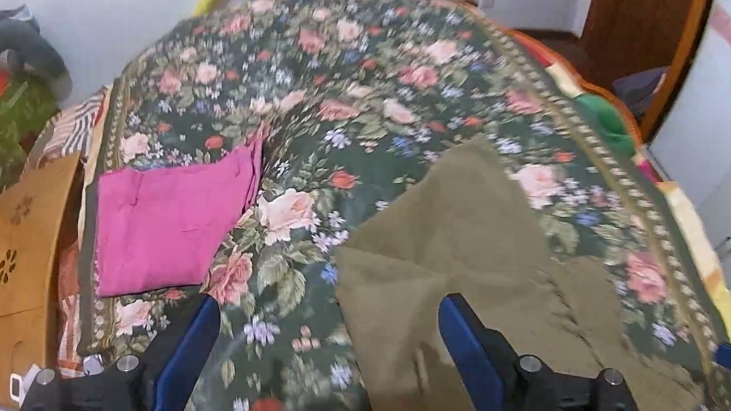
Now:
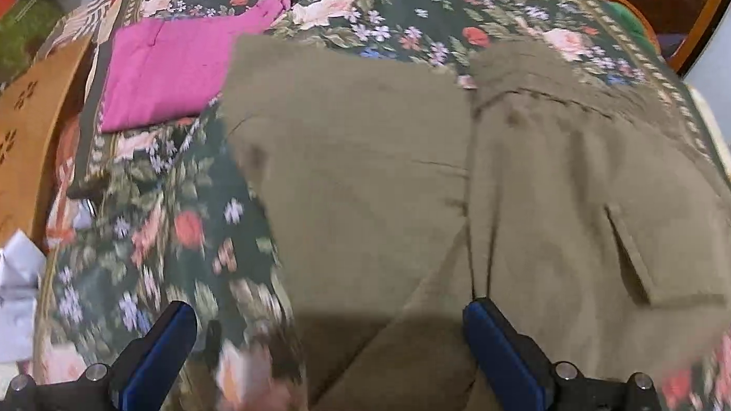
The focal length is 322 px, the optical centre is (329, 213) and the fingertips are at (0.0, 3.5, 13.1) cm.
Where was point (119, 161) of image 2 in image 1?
[120, 335]
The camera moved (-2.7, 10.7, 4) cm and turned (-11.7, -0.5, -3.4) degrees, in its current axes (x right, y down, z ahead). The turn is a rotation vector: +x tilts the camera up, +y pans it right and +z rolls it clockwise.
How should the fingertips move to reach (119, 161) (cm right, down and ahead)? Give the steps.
Same point in image 1: (120, 335)
Lens distortion: too large to triangulate
Depth by eye: about 24.9 cm
Right of the camera: about -19.5 cm
Down from the camera: about -4.8 cm
Offset = (right, down, depth) - fingertips = (-19.5, -4.8, 24.9) - (0.0, 3.5, 13.1) = (-19.5, -8.3, 11.8) cm
Is that point where the fingertips would close? no
